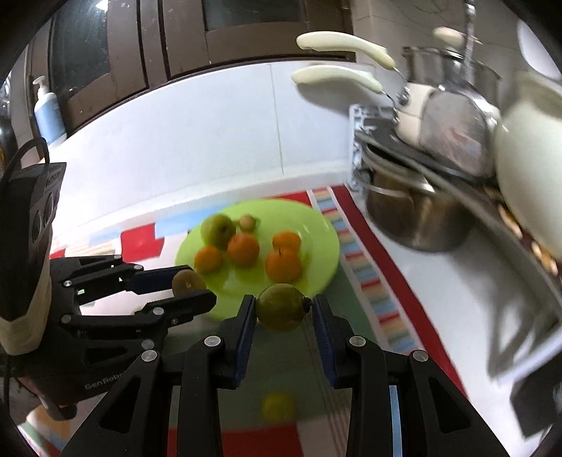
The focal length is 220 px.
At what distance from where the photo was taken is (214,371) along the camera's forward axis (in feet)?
0.219

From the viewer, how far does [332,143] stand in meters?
0.356

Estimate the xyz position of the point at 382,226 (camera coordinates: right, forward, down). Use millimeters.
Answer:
(143, 293, -21)

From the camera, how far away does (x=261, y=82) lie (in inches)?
10.44

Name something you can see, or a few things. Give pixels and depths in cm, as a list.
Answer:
- green round fruit (280,308): 10.8 cm

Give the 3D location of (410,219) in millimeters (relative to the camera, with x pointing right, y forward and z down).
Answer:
(162, 244, -28)

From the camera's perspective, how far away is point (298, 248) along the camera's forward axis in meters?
0.270

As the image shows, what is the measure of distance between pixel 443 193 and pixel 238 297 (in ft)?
0.860

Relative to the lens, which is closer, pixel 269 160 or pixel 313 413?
pixel 313 413

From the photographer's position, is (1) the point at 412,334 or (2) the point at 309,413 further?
(1) the point at 412,334

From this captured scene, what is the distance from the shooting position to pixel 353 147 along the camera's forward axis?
12.76 inches

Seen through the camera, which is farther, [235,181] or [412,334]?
[235,181]

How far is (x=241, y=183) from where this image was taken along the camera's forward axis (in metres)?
0.363

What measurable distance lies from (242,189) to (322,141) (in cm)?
16.5

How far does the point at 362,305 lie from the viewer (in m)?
0.218

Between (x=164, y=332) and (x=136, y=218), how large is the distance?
336 millimetres

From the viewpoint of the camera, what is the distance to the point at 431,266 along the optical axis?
243mm

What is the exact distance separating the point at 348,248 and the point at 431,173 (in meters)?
0.148
